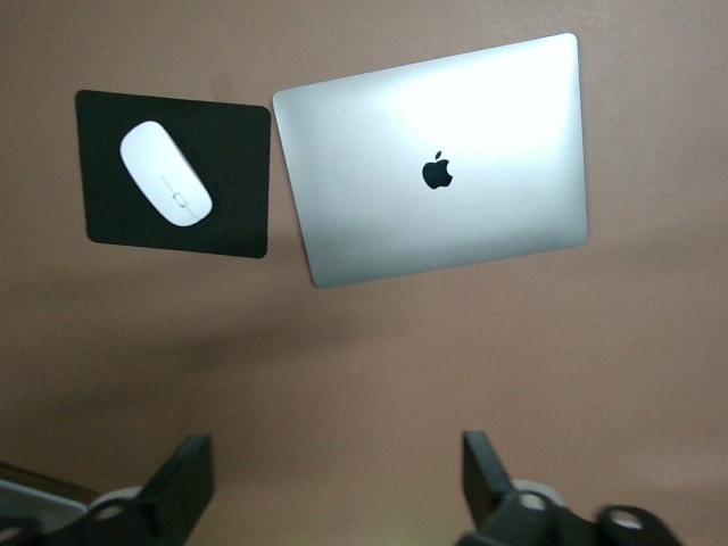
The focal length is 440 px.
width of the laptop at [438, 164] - 0.21 m
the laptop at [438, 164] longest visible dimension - 0.30 m
